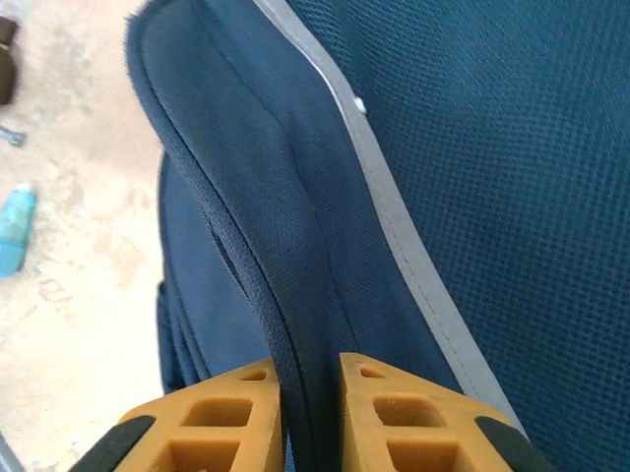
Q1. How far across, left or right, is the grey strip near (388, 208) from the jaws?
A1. 0.03 m right

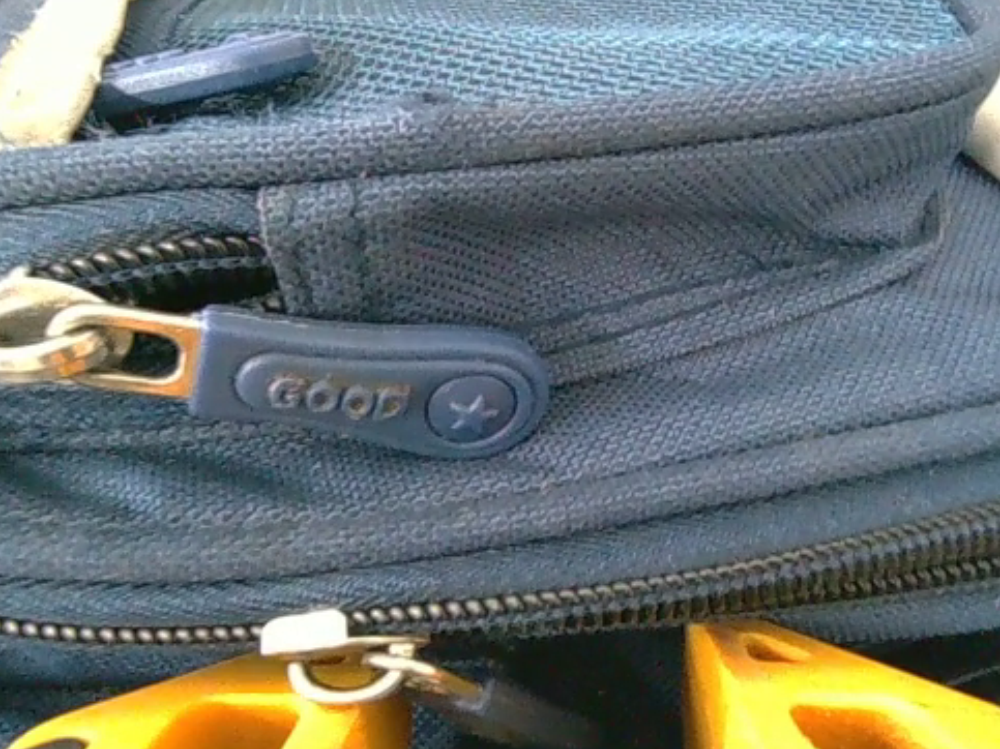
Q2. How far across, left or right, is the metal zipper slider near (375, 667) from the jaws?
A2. 0.02 m left

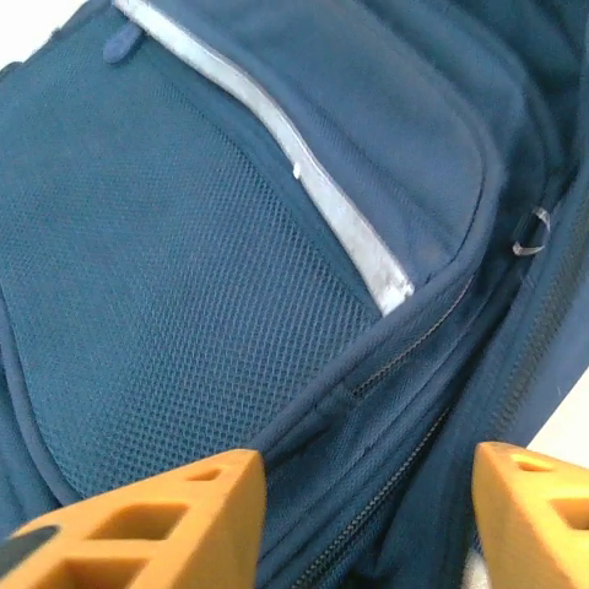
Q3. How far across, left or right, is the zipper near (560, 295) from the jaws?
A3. 0.05 m right

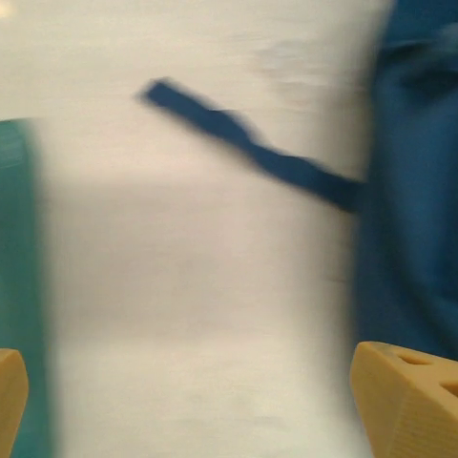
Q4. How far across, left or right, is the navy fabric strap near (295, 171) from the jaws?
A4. 0.07 m right

